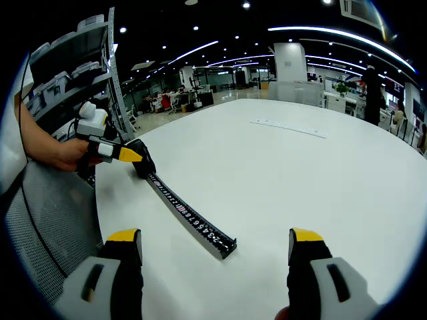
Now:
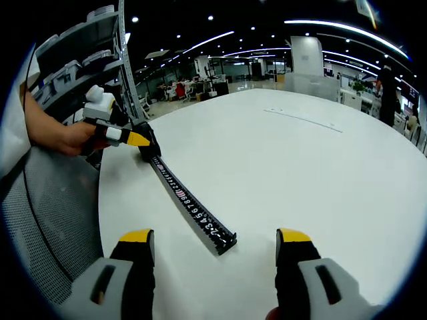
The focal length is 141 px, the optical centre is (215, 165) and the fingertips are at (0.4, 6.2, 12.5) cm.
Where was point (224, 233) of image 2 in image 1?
[225, 240]
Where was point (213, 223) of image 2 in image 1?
[214, 232]
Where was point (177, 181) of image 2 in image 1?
[176, 197]
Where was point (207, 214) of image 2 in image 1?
[208, 224]
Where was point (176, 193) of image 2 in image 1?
[177, 207]
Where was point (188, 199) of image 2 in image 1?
[189, 213]
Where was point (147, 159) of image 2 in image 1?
[142, 175]
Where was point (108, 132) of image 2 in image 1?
[100, 148]
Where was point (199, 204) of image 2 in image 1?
[200, 216]
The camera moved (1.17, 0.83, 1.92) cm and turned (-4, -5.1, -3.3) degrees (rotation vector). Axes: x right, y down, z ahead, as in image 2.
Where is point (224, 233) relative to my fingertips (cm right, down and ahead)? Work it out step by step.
In image 1: (225, 240)
Lens distortion: small
Without the rotation = (225, 240) rotated by (4, 5.1, 3.3) degrees = (233, 229)
Shift in x = 233 - 224 = 9 px, too small to triangulate
Depth by eye ≈ 13.4 cm
Right of the camera ≈ 0.9 cm
Down from the camera ≈ 7.1 cm
From the fingertips = (right, down, depth) - fingertips = (0.9, 7.1, 13.4) - (0.4, 6.2, 12.5) = (0.5, 0.9, 0.9) cm
Between the fingers? maybe
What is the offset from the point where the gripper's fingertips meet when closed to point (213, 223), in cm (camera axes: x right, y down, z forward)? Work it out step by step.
In image 1: (214, 232)
Lens distortion: small
Without the rotation = (214, 232) rotated by (4, 5.1, 3.3) degrees = (223, 221)
Shift in x = 223 - 213 = 10 px
Pixels from centre = 223 - 215 = 8 px
Depth = (focal length * move right - pixels from centre * move ahead) / shift = (141 * 1.17 - 8 * 1.92) / 10 = (164.97 - 15.36) / 10 = 149.61 / 10 = 15.0 cm
Right of the camera ≈ -0.3 cm
Down from the camera ≈ 6.6 cm
From the fingertips = (right, down, depth) - fingertips = (-0.3, 6.6, 15.0) - (0.4, 6.2, 12.5) = (-0.7, 0.4, 2.5) cm
Between the fingers? no
